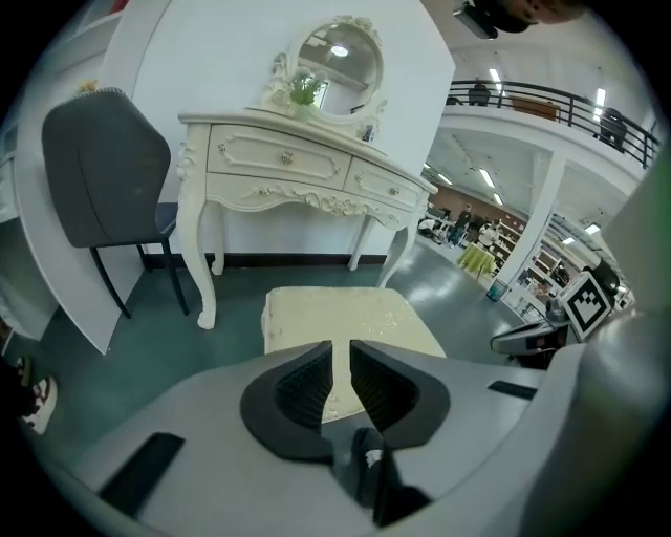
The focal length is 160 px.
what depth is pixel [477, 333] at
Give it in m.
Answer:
1.075
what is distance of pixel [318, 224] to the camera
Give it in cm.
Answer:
100.8
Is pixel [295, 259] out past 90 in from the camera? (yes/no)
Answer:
no
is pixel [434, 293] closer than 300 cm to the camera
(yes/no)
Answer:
yes
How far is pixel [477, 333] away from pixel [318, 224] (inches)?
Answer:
63.2
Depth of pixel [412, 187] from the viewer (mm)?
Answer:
579
